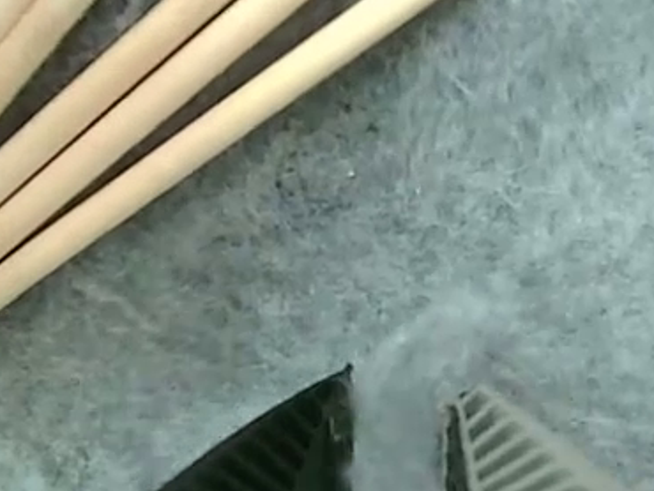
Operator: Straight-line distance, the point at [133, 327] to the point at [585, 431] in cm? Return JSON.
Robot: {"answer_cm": 7.8}
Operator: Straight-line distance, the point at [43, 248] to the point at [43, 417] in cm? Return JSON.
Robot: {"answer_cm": 3.7}
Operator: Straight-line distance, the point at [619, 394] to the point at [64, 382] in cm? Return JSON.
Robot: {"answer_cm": 9.4}
